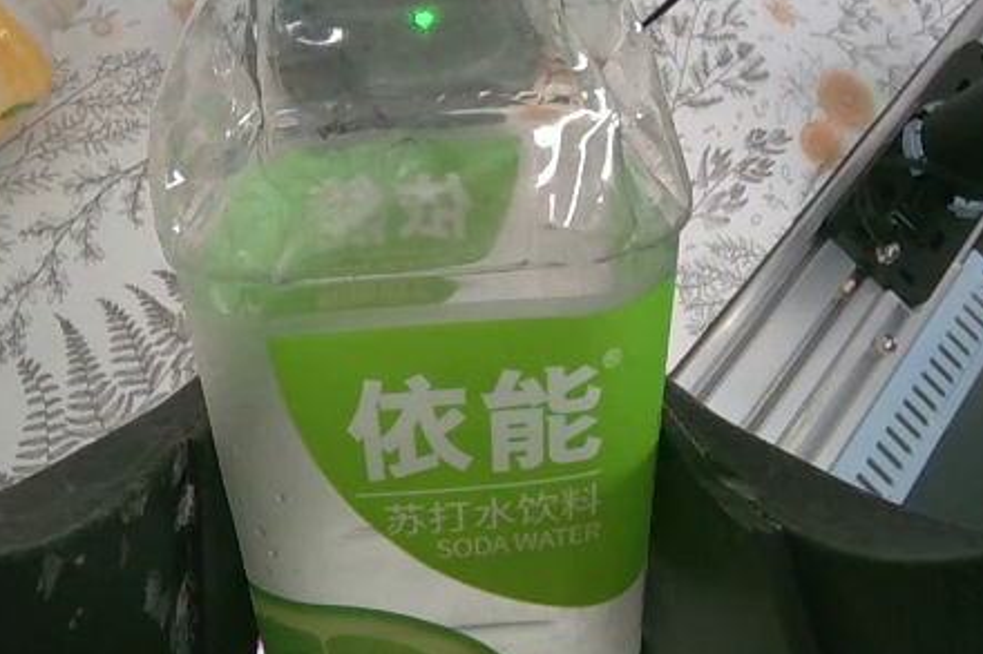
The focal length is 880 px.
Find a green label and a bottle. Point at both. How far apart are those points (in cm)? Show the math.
Green label: at (492, 443), depth ≈ 9.0 cm
Bottle: at (423, 202), depth ≈ 8.3 cm
Difference across the image ≈ 2.5 cm
Depth difference = 9.0 - 8.3 = 0.7 cm
Total distance = sqrt(difference across the image^2 + depth difference^2) = sqrt(2.5^2 + 0.7^2) = 2.6 cm
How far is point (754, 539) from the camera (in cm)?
7.1
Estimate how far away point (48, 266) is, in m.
0.369
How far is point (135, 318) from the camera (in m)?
0.371
